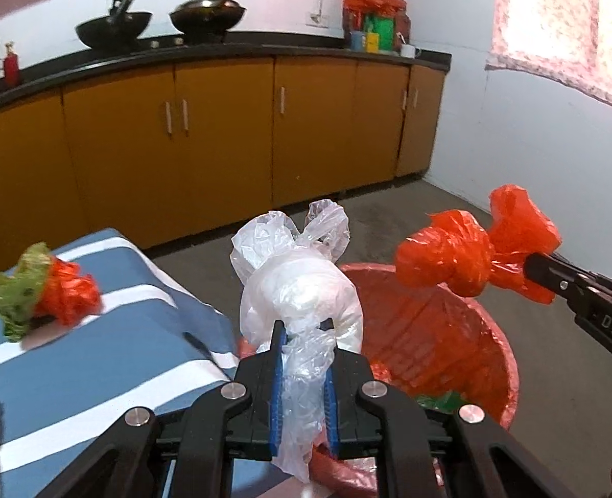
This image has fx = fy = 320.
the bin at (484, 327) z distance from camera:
308 millimeters
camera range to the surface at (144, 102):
827 millimeters
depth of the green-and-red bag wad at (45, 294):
224 millimeters
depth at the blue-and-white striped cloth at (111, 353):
244 millimeters
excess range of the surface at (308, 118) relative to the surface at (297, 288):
1099 millimeters
